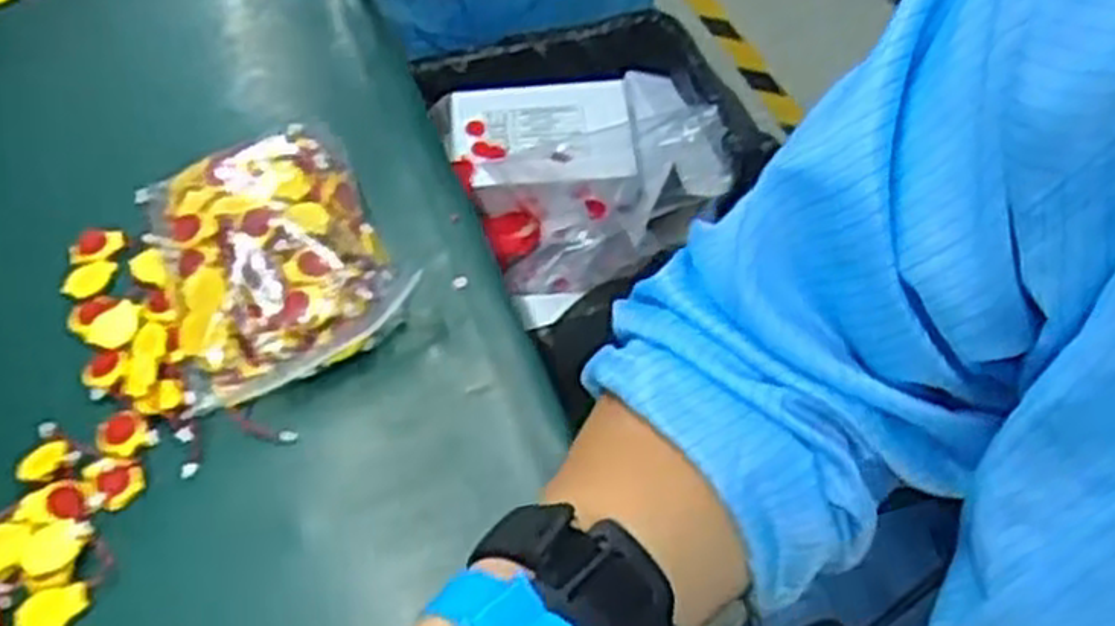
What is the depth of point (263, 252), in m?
0.501
